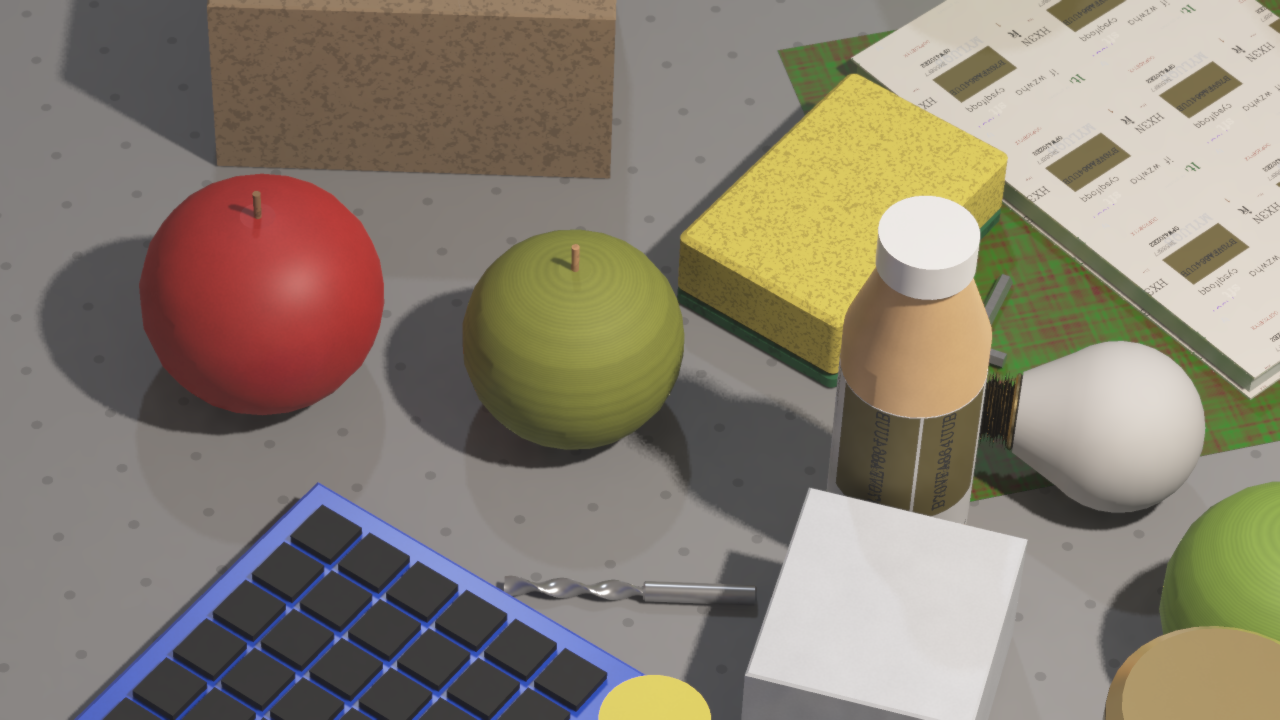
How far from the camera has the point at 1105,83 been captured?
145.4 centimetres

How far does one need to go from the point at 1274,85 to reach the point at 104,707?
18.79 inches

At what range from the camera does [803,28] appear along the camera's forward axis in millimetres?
1484

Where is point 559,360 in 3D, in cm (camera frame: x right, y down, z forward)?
(-2.5, 0.0, 130.2)

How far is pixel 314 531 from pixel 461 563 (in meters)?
0.049

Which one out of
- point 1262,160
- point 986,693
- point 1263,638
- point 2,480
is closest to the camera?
point 1263,638

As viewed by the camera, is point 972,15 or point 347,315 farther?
point 972,15

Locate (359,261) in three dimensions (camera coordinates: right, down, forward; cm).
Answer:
(-8.9, -3.1, 132.3)

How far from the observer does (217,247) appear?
1308mm

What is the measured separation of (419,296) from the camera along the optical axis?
4.567 ft

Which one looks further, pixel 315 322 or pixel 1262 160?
pixel 1262 160

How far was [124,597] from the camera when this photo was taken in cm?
130.3

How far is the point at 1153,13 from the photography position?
1.478 metres

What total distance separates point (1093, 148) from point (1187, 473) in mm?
160

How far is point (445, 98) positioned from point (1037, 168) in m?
0.204

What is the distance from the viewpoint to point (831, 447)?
1.295 meters

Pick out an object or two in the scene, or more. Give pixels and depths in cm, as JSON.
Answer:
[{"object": "sponge", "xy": [825, 219], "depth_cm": 137.6}, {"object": "bottle", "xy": [914, 366], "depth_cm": 123.7}]

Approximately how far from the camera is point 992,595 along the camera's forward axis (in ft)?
4.107
